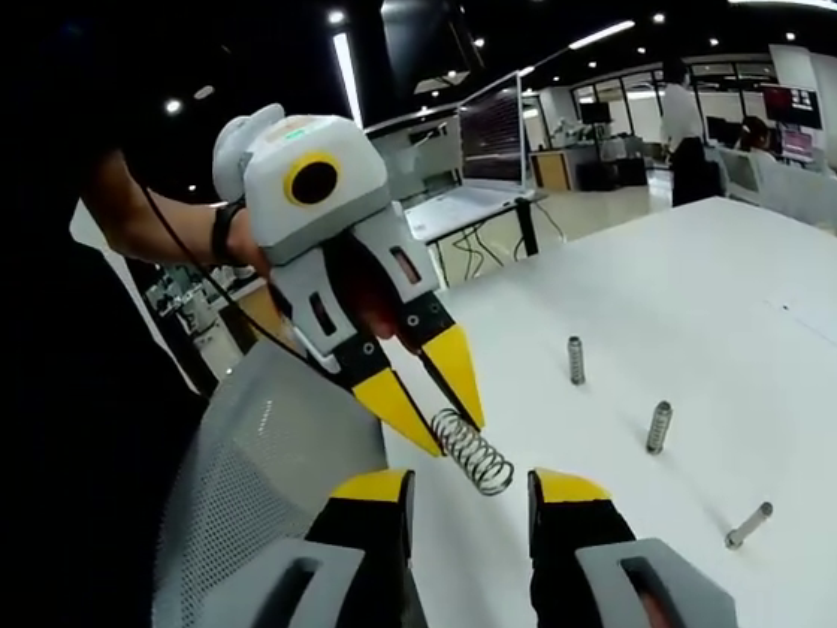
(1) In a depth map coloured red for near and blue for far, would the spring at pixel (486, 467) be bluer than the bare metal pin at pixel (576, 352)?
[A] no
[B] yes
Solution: [A]
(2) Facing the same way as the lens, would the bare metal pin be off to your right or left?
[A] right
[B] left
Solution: [A]
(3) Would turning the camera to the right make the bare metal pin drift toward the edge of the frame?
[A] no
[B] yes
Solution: [A]
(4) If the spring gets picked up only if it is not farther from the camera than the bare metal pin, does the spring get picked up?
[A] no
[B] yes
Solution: [B]
